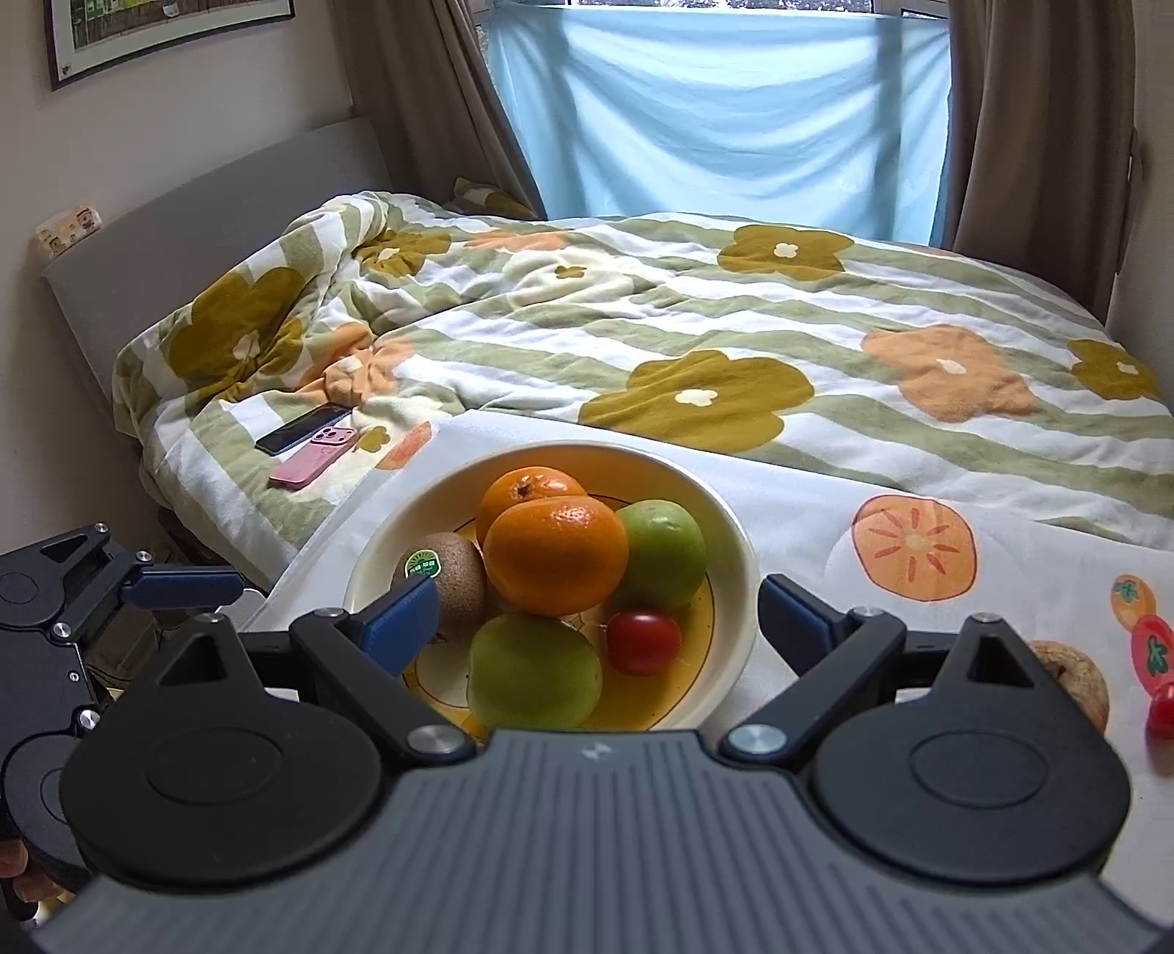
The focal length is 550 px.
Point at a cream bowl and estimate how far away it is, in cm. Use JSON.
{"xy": [734, 547], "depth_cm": 25.2}
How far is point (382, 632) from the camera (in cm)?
9.8
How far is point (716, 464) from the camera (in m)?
0.349
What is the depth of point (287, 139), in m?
1.115
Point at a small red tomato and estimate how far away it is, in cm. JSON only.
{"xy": [644, 641], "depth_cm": 22.2}
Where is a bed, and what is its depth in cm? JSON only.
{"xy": [734, 346], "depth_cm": 78.5}
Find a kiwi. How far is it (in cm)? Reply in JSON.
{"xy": [450, 580], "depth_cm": 24.3}
